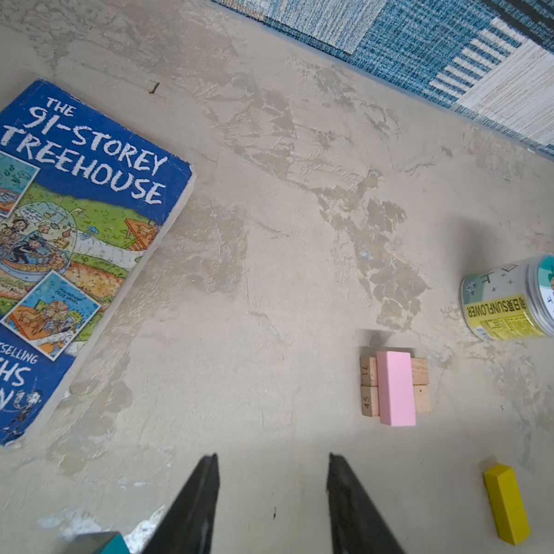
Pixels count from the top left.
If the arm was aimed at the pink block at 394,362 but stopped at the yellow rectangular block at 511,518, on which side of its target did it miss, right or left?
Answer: right
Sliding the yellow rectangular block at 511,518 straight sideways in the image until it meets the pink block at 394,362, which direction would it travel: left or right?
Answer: left
